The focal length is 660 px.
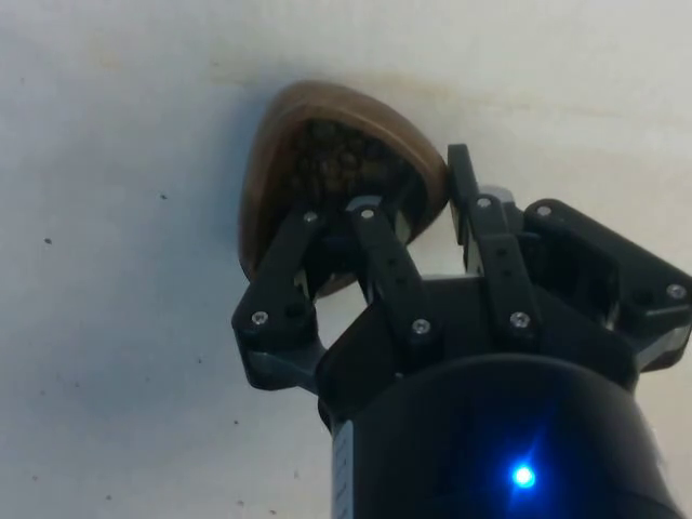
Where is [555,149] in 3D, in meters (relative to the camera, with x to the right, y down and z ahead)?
(0.091, -0.054, 0.292)

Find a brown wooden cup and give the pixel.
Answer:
[291, 161]

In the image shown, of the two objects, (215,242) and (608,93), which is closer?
(608,93)

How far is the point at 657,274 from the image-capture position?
0.538ft

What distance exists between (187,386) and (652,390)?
263 mm

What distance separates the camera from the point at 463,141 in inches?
11.29

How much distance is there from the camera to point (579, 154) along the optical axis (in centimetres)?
29.4

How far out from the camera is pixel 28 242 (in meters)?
0.305

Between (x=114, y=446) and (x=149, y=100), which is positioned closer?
(x=149, y=100)

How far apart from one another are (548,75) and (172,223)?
0.176 m

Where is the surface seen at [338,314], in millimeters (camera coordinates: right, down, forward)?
(-5, 22, 337)

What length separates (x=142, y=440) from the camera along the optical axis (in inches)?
15.03

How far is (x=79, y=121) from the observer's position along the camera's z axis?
273mm

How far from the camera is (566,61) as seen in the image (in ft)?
0.885

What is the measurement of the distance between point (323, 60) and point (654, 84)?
0.455 ft

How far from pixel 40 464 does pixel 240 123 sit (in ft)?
0.813

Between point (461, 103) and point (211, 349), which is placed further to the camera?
point (211, 349)

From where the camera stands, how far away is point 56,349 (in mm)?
341
